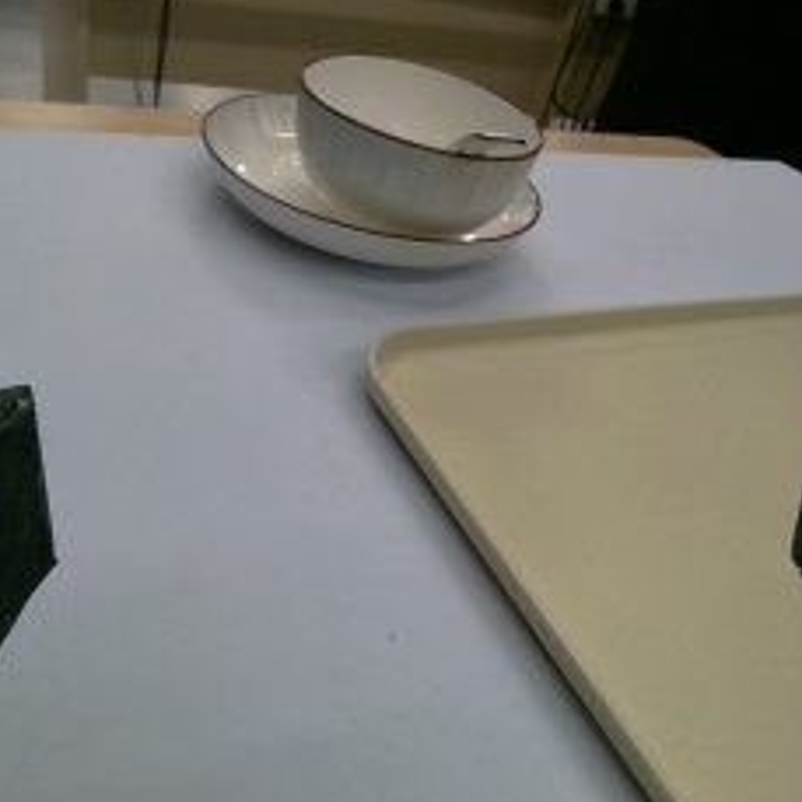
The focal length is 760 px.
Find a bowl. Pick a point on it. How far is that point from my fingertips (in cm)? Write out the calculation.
Where the fingertips would meet: pixel (411, 413), depth ≈ 11.2 cm
Bowl: pixel (408, 106), depth ≈ 39.7 cm
Ahead = object depth - fingertip depth = 39.7 - 11.2 = 28.5 cm
Right of the fingertips ≈ 2.4 cm
Down from the fingertips ≈ -15.5 cm
Total distance = sqrt(ahead^2 + right^2 + down^2) = sqrt(28.5^2 + 2.4^2 + (-15.5)^2) = 32.5 cm
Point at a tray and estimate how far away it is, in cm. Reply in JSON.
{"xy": [607, 429], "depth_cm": 30.0}
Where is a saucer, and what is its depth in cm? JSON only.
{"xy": [253, 124], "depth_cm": 42.6}
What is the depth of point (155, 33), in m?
1.453
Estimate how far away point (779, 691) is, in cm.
21.8
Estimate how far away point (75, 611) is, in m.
0.195
